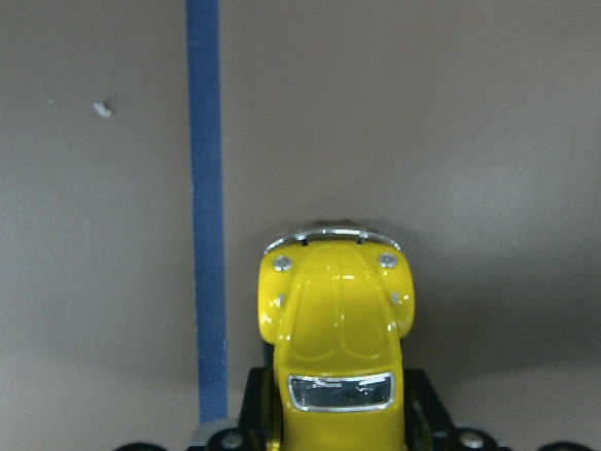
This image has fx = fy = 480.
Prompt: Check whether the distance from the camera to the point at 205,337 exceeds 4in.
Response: Yes

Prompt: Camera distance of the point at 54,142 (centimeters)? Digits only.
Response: 15

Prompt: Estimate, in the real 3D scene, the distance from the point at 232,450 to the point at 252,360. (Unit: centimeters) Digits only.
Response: 6

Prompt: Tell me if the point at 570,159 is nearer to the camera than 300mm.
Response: Yes

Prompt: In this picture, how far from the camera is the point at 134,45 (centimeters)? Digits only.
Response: 15

